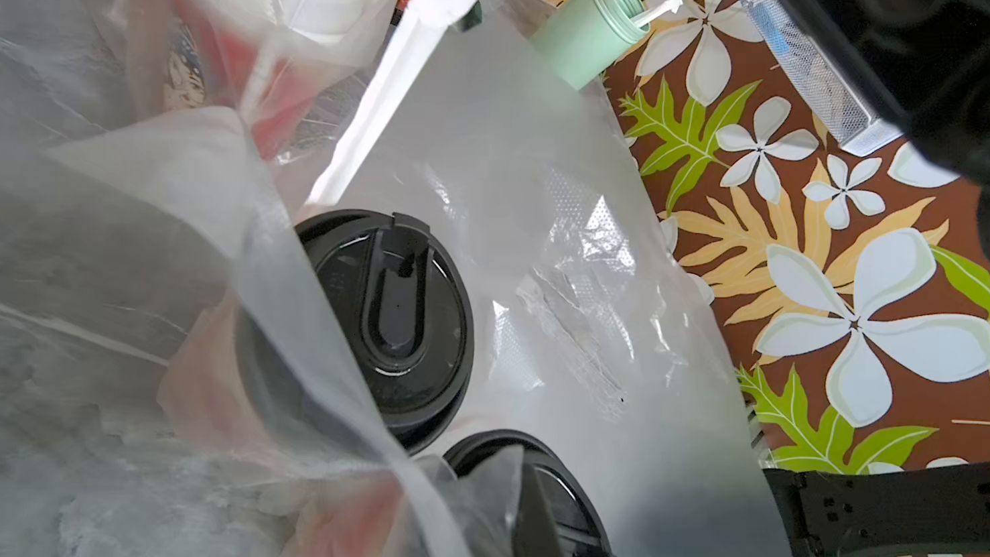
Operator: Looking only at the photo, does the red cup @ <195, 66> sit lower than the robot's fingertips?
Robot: no
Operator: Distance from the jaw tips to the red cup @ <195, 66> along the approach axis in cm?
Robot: 16.0
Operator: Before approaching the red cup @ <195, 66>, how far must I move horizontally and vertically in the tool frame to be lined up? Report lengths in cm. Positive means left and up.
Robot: [+14.7, +5.9]
